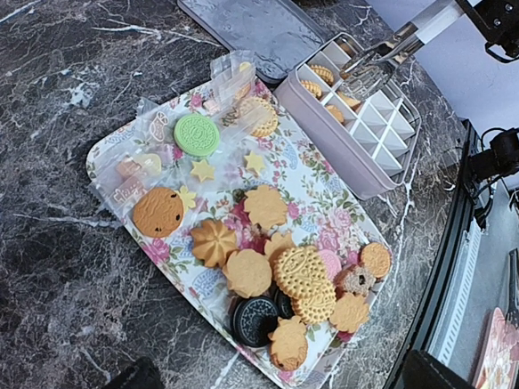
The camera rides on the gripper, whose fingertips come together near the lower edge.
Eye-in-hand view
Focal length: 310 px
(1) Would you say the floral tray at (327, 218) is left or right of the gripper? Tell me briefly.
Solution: My answer: right.
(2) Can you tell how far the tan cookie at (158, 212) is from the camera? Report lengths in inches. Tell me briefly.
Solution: Around 9.2 in.
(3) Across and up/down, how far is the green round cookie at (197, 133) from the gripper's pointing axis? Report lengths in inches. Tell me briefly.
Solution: The gripper should go 3.1 in left and 1.7 in up.
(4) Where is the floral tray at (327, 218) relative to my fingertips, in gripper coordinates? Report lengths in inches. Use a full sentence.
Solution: Move the gripper 2.0 in right, 2.1 in down and 9.5 in forward.
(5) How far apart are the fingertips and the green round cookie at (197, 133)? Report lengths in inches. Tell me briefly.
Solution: About 9.2 in.
